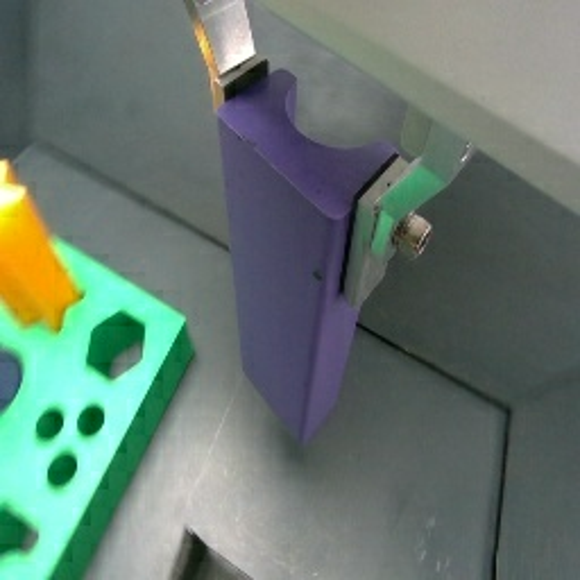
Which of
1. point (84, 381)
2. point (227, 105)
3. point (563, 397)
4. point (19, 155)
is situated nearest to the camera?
point (227, 105)

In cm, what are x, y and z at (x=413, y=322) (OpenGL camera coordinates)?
(13.3, -2.5, -35.9)

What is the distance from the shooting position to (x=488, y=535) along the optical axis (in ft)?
0.990

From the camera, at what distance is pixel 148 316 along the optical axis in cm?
32.0

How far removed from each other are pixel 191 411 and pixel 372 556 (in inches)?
7.32

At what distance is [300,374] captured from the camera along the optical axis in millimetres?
181

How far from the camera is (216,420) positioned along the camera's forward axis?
0.334m

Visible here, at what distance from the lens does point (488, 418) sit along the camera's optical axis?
346 mm

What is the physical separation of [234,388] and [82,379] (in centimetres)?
13.3

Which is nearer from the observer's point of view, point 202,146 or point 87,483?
point 87,483

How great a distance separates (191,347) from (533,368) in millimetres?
328

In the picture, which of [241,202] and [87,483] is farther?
[87,483]

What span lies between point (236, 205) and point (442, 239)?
255 mm

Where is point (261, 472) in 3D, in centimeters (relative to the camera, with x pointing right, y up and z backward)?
(-1.9, -12.3, -31.6)

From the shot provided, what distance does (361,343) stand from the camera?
0.375 m

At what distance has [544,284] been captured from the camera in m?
0.316

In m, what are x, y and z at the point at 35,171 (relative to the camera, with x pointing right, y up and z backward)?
(-0.326, 0.117, -0.460)

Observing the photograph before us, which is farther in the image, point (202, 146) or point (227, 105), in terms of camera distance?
point (202, 146)

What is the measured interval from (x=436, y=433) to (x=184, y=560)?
239 millimetres

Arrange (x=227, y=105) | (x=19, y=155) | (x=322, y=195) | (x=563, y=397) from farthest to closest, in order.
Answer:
(x=19, y=155) > (x=563, y=397) > (x=227, y=105) > (x=322, y=195)

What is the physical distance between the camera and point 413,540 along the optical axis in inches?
11.73

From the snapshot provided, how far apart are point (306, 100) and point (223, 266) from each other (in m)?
0.163

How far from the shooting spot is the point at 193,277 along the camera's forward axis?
0.400 metres
